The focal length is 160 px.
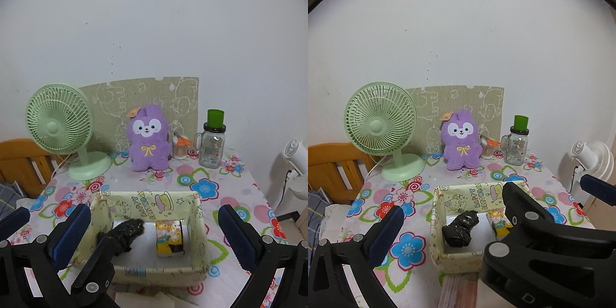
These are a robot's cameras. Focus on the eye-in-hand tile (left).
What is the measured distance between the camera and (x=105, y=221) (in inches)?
11.35

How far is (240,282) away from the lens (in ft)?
0.59

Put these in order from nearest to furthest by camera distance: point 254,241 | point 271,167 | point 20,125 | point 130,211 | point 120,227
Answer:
point 254,241
point 120,227
point 130,211
point 20,125
point 271,167

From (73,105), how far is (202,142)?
0.39 m

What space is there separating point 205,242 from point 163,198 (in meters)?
0.12

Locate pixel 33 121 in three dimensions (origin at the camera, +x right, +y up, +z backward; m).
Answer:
(-0.335, 0.096, -0.337)

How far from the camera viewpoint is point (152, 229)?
0.990 ft

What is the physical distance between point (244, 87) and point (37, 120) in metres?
0.70

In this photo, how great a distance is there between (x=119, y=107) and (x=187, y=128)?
267 millimetres

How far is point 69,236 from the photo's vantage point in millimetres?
72

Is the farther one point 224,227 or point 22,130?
point 22,130

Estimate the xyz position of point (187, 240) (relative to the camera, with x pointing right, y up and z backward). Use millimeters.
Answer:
(66, -171, -275)

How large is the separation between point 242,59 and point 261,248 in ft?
2.01

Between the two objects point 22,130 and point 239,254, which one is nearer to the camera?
point 239,254

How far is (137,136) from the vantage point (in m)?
0.49

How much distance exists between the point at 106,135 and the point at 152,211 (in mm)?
411

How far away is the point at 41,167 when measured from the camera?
0.67 metres

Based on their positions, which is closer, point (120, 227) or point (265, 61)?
point (120, 227)

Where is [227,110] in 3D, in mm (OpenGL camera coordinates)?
(281, 168, -542)

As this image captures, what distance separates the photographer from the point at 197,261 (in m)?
0.19

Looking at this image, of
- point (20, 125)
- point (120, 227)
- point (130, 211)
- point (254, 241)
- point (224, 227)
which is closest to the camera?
point (254, 241)

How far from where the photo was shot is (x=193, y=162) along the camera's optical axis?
0.53 meters

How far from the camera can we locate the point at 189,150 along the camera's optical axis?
1.992 ft
